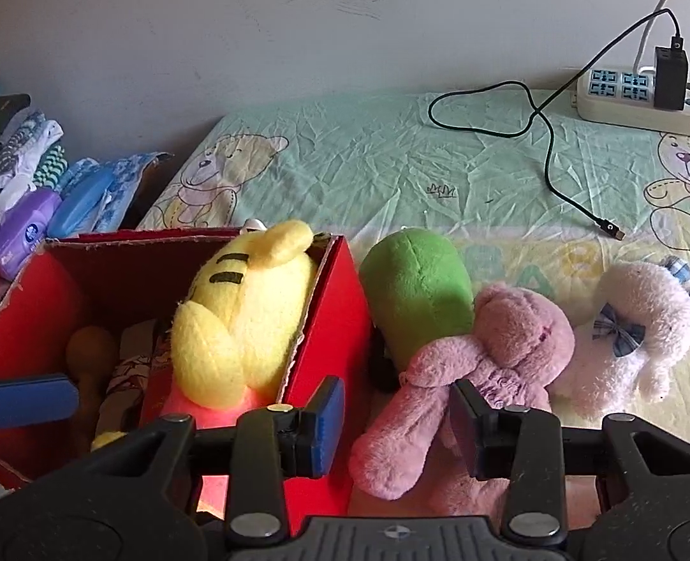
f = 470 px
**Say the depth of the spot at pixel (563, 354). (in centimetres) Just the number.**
25.4

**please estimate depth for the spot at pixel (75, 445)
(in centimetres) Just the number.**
35.6

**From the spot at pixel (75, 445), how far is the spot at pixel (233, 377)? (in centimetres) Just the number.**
27.1

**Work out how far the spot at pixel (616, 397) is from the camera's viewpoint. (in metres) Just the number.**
0.254

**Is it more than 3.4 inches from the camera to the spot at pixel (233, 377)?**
yes

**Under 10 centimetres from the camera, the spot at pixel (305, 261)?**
no

